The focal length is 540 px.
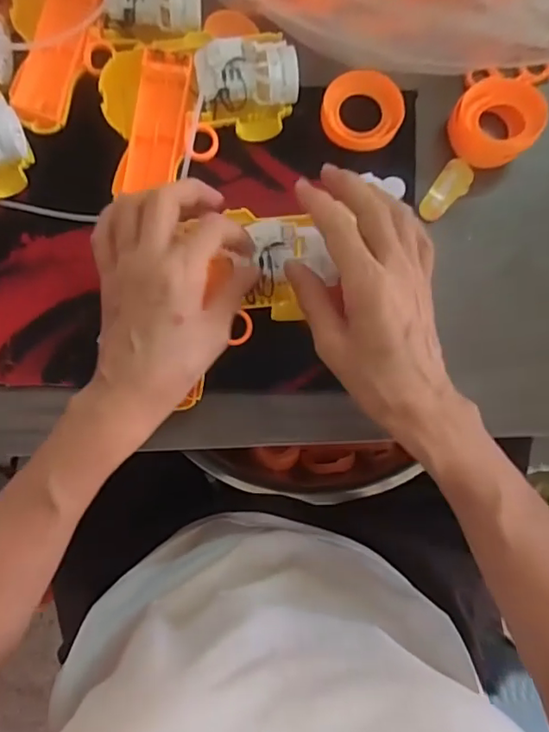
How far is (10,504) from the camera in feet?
0.91

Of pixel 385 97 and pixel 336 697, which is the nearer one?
pixel 336 697

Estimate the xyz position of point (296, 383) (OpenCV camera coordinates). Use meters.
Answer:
(0.014, 0.012, 0.371)

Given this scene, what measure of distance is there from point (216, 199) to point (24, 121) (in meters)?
0.17

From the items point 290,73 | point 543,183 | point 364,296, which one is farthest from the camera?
point 543,183

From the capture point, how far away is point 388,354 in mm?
295

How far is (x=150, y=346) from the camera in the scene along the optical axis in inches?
11.16

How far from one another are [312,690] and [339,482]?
1.179ft

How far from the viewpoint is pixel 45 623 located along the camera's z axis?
50.1 centimetres

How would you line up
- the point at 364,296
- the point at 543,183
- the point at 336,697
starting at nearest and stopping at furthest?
the point at 336,697 < the point at 364,296 < the point at 543,183

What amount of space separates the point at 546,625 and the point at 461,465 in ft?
0.32

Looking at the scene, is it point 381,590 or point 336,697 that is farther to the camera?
point 381,590

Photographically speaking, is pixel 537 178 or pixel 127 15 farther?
pixel 537 178

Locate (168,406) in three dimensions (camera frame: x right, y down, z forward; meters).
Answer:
(-0.060, 0.023, 0.296)

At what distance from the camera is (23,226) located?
38.1 centimetres

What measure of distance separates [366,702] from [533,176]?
375mm

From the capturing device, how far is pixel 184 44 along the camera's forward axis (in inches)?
14.83

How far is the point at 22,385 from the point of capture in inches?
14.27

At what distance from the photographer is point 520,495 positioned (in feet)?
1.02

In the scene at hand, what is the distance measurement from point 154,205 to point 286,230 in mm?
96

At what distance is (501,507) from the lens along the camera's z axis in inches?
11.80

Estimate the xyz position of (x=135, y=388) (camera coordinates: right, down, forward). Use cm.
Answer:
(-7.5, 1.2, 28.4)
